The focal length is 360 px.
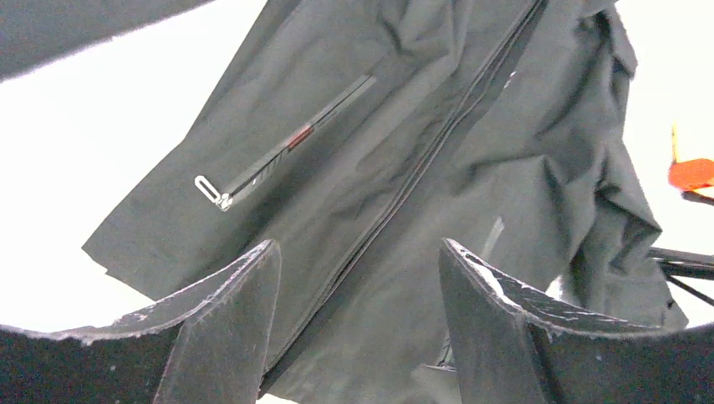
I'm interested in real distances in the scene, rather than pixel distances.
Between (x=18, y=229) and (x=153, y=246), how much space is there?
0.089 meters

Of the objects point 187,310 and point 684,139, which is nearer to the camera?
point 187,310

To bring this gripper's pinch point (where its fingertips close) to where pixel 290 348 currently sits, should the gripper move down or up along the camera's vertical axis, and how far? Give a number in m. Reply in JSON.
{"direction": "down", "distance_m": 0.112}

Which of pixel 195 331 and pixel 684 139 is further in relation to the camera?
pixel 684 139

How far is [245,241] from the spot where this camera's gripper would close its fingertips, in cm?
18.5

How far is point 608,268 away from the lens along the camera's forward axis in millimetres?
435

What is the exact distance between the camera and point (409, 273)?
0.375m

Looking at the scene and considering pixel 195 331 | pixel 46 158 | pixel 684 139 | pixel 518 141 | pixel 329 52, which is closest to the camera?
pixel 195 331

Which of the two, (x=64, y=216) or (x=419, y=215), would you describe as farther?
(x=419, y=215)

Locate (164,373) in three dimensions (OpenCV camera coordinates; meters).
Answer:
(-0.034, 0.029, 0.062)

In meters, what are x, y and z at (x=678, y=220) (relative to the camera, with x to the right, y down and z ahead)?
(0.512, 0.029, 0.583)

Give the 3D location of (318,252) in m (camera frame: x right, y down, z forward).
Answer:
(-0.039, 0.044, 0.325)

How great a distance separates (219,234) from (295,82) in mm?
144

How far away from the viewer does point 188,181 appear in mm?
283

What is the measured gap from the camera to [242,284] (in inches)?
3.95

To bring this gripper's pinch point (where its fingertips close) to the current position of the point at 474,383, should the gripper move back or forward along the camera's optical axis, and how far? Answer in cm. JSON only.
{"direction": "back", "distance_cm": 4.8}

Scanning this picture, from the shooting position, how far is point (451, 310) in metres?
0.125

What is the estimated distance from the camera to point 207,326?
0.258 ft

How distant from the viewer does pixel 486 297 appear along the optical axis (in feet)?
0.300

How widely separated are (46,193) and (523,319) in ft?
1.056

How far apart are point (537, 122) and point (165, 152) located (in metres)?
0.399

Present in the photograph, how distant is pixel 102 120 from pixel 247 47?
12.7 centimetres

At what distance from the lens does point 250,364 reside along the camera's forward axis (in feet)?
0.355

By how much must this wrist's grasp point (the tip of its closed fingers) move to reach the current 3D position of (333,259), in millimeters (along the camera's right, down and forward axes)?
(-25, 34, 187)

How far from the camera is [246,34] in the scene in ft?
1.022

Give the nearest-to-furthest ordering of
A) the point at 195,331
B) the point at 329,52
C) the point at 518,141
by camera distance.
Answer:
1. the point at 195,331
2. the point at 329,52
3. the point at 518,141

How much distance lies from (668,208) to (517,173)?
354 mm
